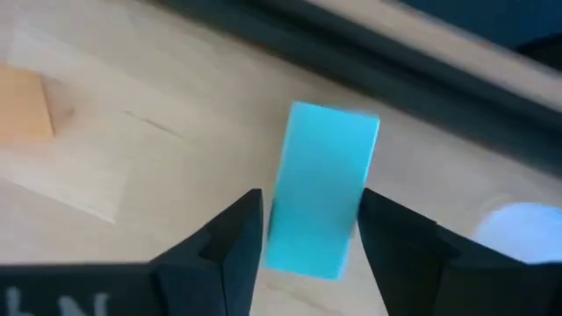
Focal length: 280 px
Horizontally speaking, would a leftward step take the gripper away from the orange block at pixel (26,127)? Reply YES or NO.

NO.

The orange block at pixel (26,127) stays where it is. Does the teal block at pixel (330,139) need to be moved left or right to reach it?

Left.

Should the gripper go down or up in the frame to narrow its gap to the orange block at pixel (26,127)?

Up.

